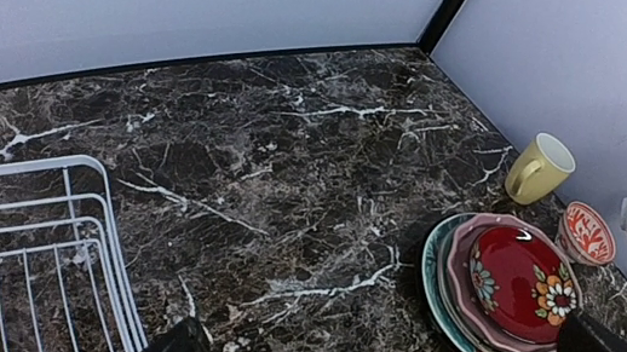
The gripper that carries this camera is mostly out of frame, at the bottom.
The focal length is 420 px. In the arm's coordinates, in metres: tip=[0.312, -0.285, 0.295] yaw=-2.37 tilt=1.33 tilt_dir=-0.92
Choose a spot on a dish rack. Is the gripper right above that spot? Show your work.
Dish rack: pixel (68, 321)
Where the gripper would land: below the picture
Gap right in the picture ≈ -0.156 m
Gap up in the picture ≈ 0.056 m
Picture right, in the arm's axes = (cos(yaw), sin(yaw)) = (cos(-2.37), sin(-2.37)) = (-0.717, -0.697)
Picture up, in the arm's axes = (-sin(yaw), cos(yaw)) = (0.697, -0.717)
Move = gap right × picture right + gap up × picture up = -0.156 × (-0.717, -0.697) + 0.056 × (0.697, -0.717) = (0.151, 0.069) m
New position = tip + move = (0.312, -0.285) + (0.151, 0.069) = (0.463, -0.216) m
Length of the move = √(0.151² + 0.069²) = 0.166 m
Lined up (within 0.02 m)? 0.166 ≥ 0.02, so no
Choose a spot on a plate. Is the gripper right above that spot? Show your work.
Plate: pixel (446, 226)
Where the gripper would land: below the picture
Gap right in the picture ≈ 0.202 m
Gap up in the picture ≈ 0.258 m
Picture right, in the arm's axes = (cos(yaw), sin(yaw)) = (cos(-2.37), sin(-2.37)) = (-0.717, -0.697)
Picture up, in the arm's axes = (-sin(yaw), cos(yaw)) = (0.697, -0.717)
Move = gap right × picture right + gap up × picture up = 0.202 × (-0.717, -0.697) + 0.258 × (0.697, -0.717) = (0.035, -0.326) m
New position = tip + move = (0.312, -0.285) + (0.035, -0.326) = (0.347, -0.611) m
Length of the move = √(0.035² + (-0.326)²) = 0.328 m
Lined up (within 0.02 m)? 0.328 ≥ 0.02, so no
